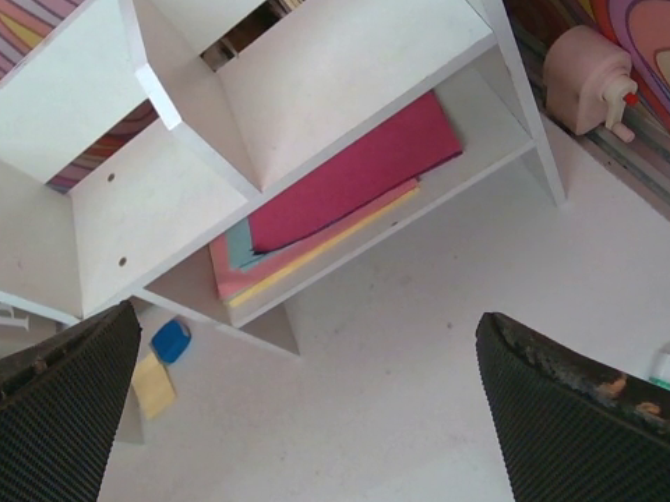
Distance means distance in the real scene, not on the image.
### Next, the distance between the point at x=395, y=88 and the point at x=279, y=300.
~22.9cm

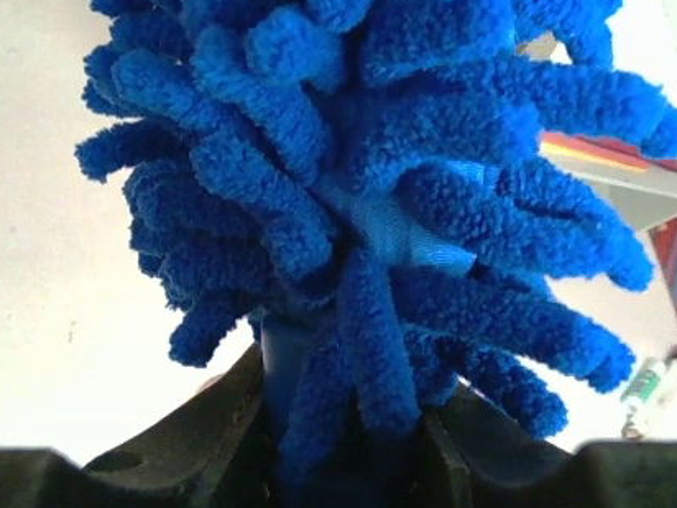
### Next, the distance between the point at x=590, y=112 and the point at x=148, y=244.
~7.1cm

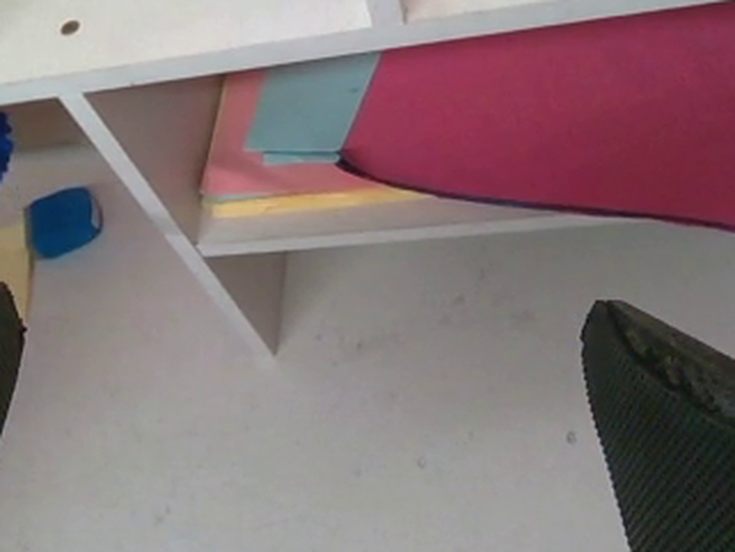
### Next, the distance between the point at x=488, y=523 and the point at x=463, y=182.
~17.5cm

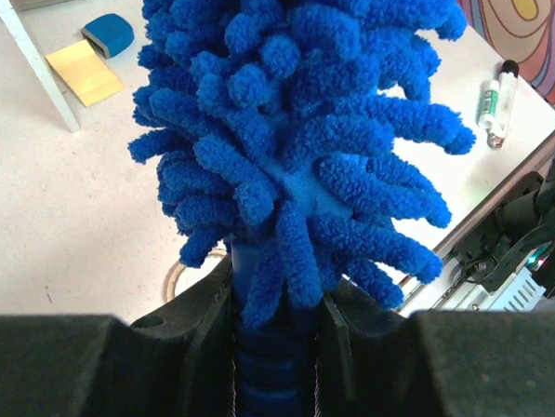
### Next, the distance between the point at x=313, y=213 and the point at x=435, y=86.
~54.2cm

